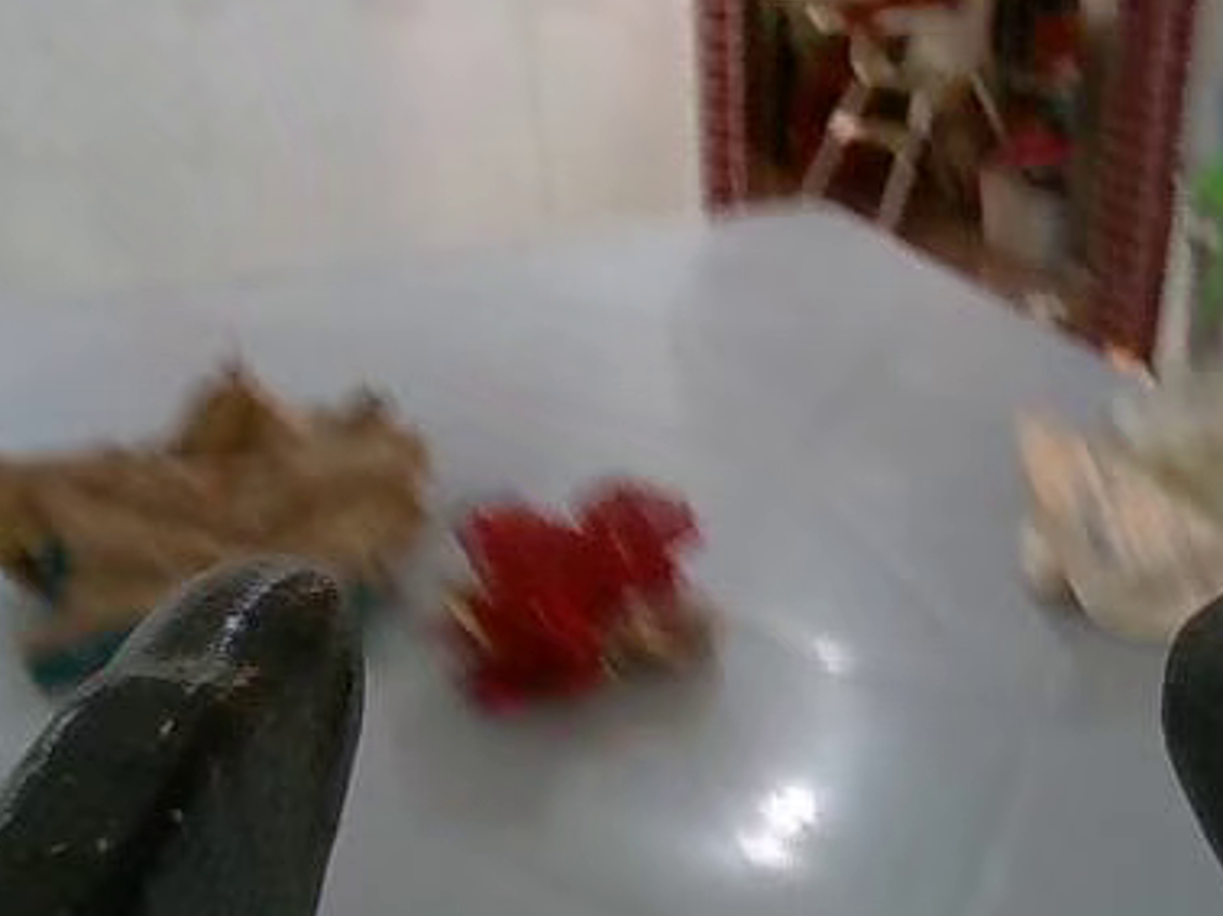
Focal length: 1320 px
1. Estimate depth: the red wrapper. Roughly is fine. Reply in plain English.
I'd estimate 13 in.
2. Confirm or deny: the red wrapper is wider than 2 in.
Yes
